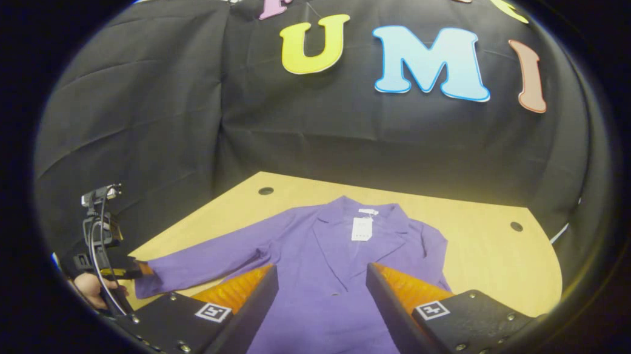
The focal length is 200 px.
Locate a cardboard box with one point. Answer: No cardboard box in view, so I can't say.
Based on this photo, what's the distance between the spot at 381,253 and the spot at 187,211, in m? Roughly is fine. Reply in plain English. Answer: Best guess: 1.01 m.
